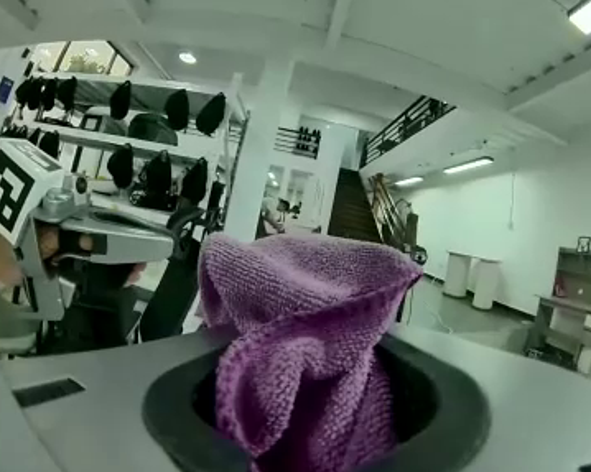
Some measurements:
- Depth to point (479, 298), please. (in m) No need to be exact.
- That's 3.08 metres.
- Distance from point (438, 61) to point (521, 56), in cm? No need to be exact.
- 79 centimetres
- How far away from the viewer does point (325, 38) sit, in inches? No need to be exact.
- Roughly 72 inches from the viewpoint.
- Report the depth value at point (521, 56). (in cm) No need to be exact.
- Point (521, 56) sits about 130 centimetres away.
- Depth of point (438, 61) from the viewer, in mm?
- It's roughly 1803 millimetres from the lens.
